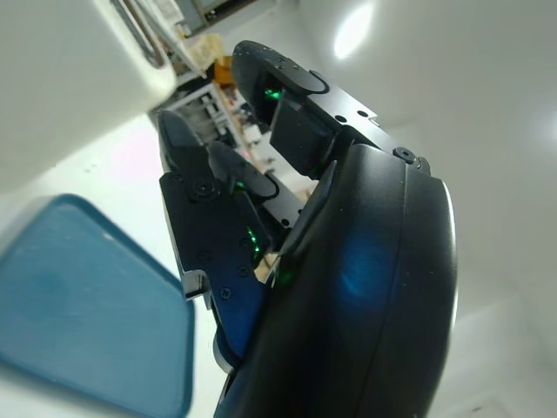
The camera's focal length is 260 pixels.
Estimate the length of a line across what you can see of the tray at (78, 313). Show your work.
Actual size ≈ 16.2 cm
Edge pixels: (72, 388), (130, 239)
Size in pixels = √((130 - 72)² + (388 - 239)²) = 160 px
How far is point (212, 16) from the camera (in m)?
5.211
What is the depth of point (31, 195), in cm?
24.3
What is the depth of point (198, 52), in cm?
195.3
